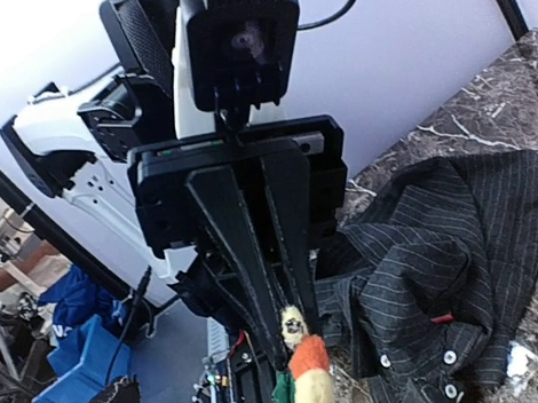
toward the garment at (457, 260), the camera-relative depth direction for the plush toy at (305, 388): farther
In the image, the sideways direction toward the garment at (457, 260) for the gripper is right.
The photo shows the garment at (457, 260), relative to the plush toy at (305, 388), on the right.
